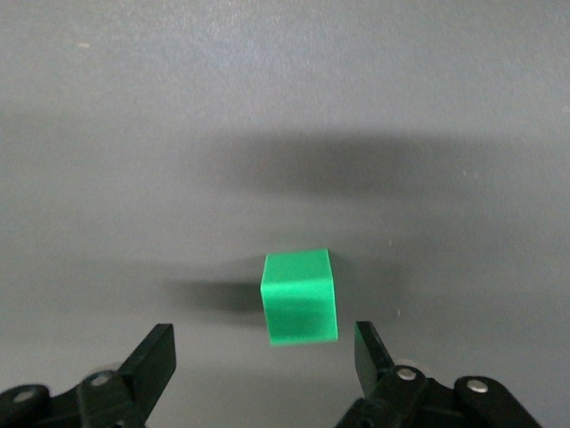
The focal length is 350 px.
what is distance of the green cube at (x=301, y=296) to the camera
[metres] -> Somewhere near 0.164 m.
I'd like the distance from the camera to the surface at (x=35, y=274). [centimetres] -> The camera is 20.3 cm from the surface at (x=35, y=274).
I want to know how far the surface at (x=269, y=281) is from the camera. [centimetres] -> That's 16.7 cm.
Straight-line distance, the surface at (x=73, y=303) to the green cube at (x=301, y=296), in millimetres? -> Around 145 mm, point to point.
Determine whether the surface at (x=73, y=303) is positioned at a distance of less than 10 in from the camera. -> yes
